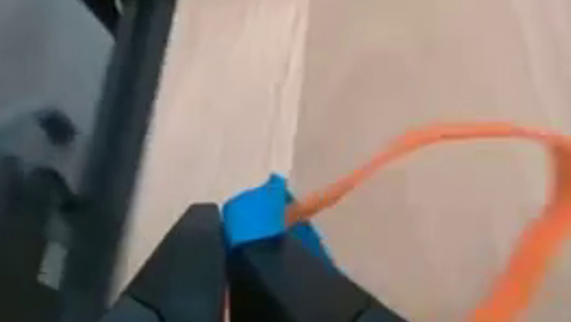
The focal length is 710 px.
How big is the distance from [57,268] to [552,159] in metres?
0.126

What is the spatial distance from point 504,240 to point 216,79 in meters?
0.087

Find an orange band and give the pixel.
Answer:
[489, 207]

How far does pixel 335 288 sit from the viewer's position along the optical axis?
0.081m

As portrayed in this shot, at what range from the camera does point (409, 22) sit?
0.193 meters

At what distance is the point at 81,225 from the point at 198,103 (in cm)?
4.8

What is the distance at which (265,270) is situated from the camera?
0.084 metres

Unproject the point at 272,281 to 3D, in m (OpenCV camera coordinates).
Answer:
(-0.002, 0.014, 0.082)

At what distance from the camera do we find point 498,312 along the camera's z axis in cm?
15.7

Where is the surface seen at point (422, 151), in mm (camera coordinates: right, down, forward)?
(32, -3, 177)

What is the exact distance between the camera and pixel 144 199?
193 millimetres

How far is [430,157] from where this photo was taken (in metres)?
0.176

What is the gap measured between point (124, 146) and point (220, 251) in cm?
12.2

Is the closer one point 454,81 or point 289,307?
point 289,307

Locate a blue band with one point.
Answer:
(261,216)

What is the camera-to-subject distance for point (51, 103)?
1.290m

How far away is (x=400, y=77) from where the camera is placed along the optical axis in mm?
187

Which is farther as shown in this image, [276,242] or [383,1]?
[383,1]

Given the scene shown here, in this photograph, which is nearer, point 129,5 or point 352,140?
point 352,140
